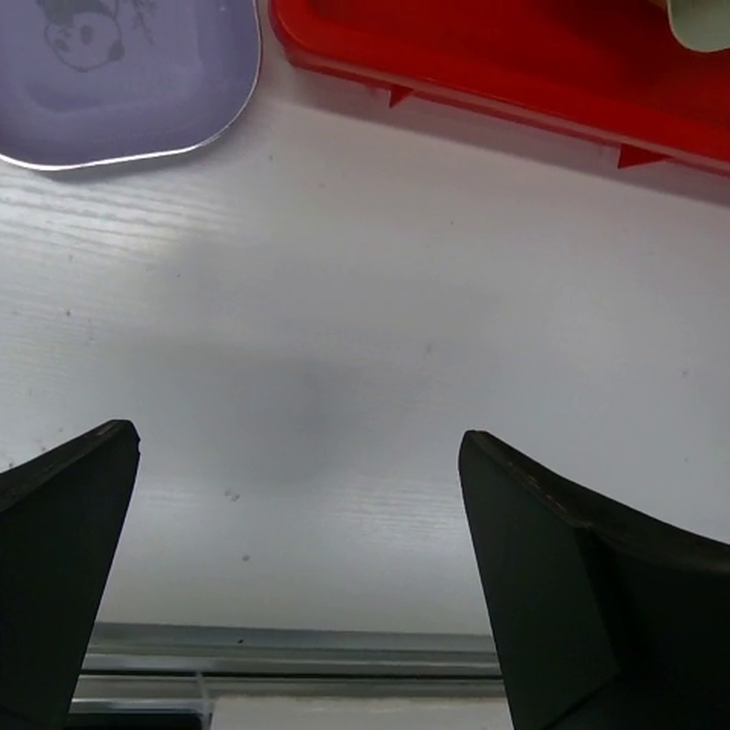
fingertip-to-panda drawing distance (inches)	9.6
TCP lateral offset to the lavender dish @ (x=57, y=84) (inches; count right as positive)	-4.8
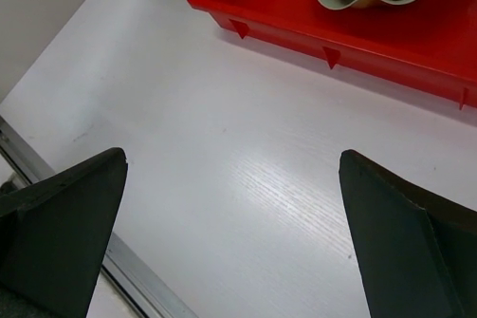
fingertip-to-red plastic bin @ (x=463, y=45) distance (inches)	14.0
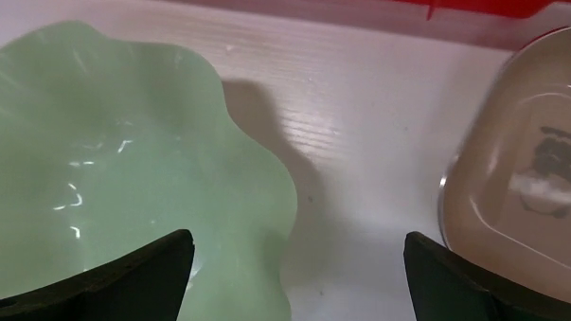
fingertip-to-pale green scalloped dish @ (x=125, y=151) distance (inches)	6.4
